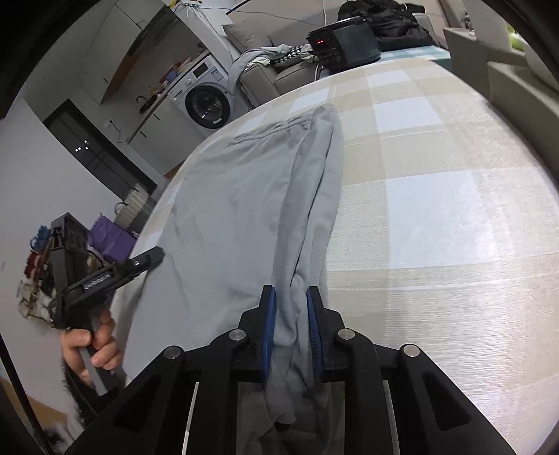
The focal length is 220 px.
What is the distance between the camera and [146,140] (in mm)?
2074

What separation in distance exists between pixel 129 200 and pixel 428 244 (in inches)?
71.86

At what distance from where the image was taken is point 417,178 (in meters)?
0.137

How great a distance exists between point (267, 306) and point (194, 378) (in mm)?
51

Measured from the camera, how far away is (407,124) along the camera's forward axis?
17.2cm

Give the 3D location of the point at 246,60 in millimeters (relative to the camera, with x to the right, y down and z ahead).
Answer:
(-319, -1380, 1180)

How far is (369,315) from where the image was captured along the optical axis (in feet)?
0.355

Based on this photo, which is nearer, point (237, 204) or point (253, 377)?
point (253, 377)

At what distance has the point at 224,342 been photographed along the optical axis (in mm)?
72

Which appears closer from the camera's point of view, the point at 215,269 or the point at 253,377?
the point at 253,377

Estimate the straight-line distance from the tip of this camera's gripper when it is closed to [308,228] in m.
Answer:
0.047

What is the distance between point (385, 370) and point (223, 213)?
0.191 metres

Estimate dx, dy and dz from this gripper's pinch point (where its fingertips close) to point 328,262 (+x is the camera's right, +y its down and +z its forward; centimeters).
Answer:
(2.6, -2.3, 1.1)

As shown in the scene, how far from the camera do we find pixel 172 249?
0.238 metres

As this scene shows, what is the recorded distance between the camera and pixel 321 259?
132 mm

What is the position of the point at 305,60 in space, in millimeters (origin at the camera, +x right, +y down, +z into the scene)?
(123, -1340, 1163)

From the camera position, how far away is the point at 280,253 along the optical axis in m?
0.135

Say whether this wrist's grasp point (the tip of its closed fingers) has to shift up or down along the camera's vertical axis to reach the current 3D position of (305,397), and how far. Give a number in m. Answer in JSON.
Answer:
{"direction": "down", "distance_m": 0.048}

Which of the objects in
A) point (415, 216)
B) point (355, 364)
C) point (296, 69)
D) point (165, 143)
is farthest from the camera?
point (165, 143)

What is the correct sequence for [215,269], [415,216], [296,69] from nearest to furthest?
1. [415,216]
2. [215,269]
3. [296,69]

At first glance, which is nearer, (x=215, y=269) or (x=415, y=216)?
(x=415, y=216)

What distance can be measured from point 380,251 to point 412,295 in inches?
1.39

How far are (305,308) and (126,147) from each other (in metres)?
3.327

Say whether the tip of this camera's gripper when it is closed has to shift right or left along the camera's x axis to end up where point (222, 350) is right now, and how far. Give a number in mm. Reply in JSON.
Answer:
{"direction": "left", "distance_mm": 25}

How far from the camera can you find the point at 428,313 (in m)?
0.091

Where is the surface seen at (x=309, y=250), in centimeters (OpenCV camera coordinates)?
(1.2, 0.5, 13.0)

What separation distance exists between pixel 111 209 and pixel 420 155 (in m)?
2.296
